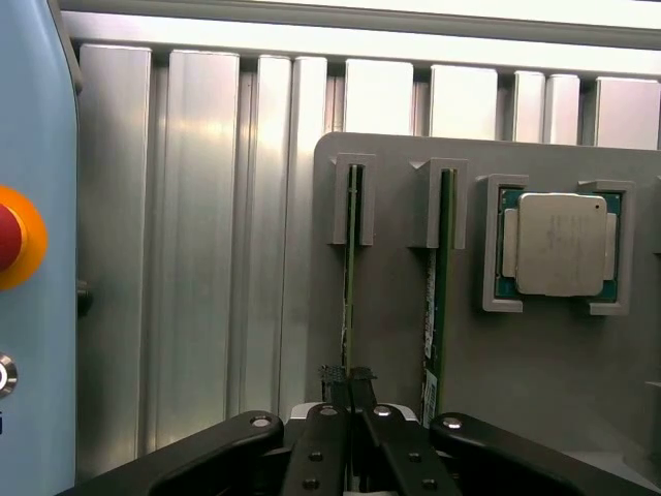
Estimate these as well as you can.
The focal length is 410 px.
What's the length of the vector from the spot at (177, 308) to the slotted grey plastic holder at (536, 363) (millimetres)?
166
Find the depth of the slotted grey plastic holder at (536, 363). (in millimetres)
185
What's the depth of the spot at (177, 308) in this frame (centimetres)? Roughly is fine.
19
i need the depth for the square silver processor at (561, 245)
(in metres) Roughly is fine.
0.17
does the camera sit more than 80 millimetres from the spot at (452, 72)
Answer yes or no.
yes
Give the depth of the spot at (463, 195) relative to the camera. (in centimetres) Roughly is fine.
16
